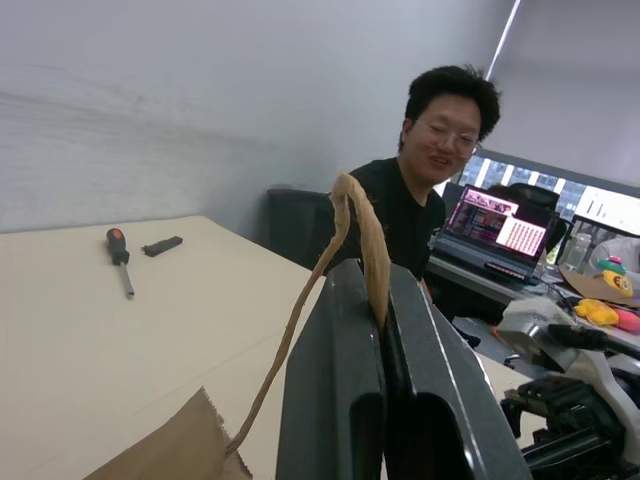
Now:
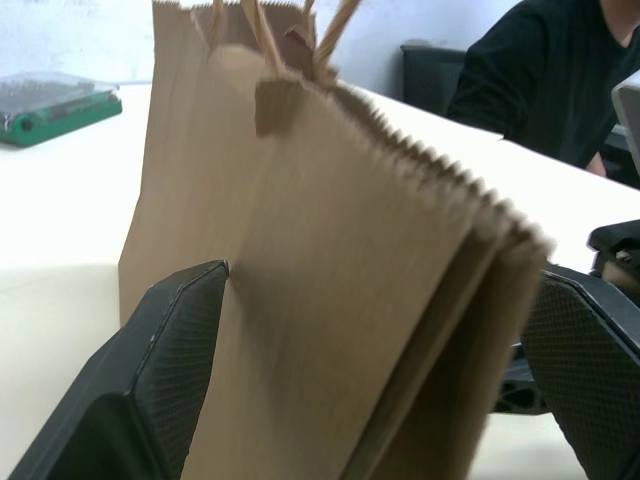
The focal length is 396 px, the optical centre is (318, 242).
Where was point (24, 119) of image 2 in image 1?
out of view
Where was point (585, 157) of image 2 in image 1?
hidden
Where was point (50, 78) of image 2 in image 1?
out of view
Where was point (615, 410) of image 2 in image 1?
out of view
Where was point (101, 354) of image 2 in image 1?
on the gripper
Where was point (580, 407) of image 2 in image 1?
on the gripper
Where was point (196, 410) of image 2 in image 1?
on the gripper
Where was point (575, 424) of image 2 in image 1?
out of view
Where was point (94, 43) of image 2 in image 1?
out of view
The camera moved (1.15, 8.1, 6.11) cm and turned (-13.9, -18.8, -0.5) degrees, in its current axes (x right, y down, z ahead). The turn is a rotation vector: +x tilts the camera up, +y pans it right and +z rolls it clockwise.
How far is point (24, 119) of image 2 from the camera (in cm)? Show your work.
In image 1: out of view, so can't triangulate
Estimated depth ≈ 43.5 cm
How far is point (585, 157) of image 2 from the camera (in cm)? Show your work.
In image 1: hidden, so can't triangulate
Estimated depth ≈ 86.4 cm
